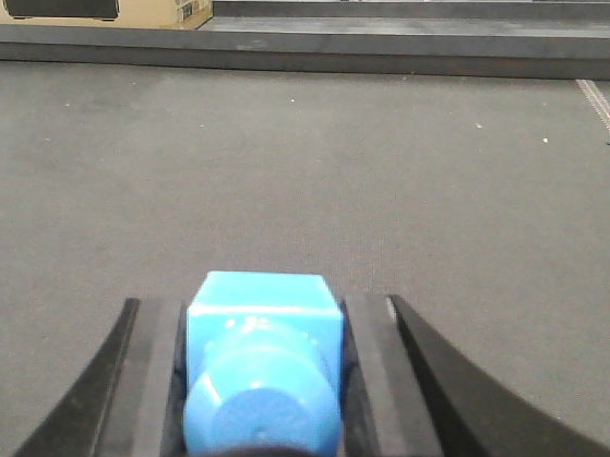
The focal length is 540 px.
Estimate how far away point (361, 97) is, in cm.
95.0
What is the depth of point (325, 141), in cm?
83.8
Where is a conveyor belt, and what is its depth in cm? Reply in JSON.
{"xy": [261, 165], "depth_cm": 79.2}
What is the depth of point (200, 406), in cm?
9.0
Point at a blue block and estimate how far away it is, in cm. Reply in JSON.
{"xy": [263, 323], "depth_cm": 10.4}
